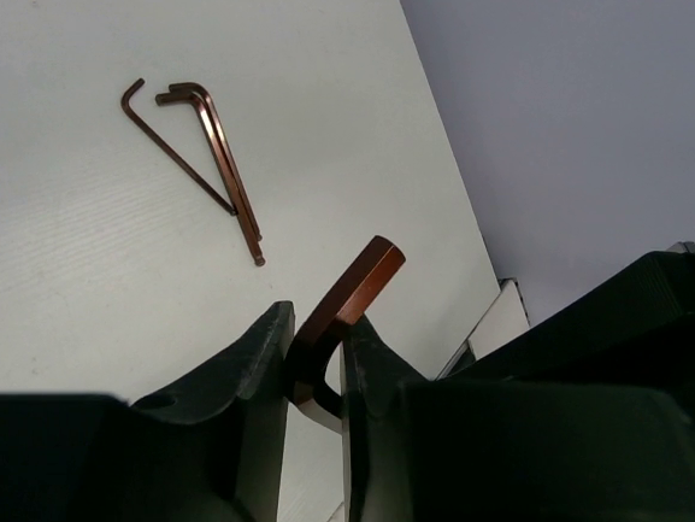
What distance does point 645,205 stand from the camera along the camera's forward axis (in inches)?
24.83

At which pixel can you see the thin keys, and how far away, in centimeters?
(218,151), 39.2 centimeters

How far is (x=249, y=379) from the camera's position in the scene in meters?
0.086

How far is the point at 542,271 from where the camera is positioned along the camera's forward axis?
754 mm

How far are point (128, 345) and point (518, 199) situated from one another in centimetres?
59.5

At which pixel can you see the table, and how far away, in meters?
[59,289], 0.296 meters

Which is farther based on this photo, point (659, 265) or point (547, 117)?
point (547, 117)

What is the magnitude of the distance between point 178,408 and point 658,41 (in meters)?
0.672

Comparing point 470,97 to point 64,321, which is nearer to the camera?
point 64,321

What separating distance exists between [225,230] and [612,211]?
1.763 ft

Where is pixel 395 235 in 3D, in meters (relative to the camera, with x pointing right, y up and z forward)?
(0.057, 0.030, 0.567)

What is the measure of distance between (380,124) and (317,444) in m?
0.368

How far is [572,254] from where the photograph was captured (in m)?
0.714

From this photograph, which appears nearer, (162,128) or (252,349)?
(252,349)

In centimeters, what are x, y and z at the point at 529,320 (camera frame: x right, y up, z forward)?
(31.0, -10.1, 81.2)

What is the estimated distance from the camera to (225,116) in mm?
409

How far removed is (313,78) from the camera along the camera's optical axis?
497 millimetres

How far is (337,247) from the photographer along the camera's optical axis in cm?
49.1

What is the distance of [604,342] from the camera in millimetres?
147
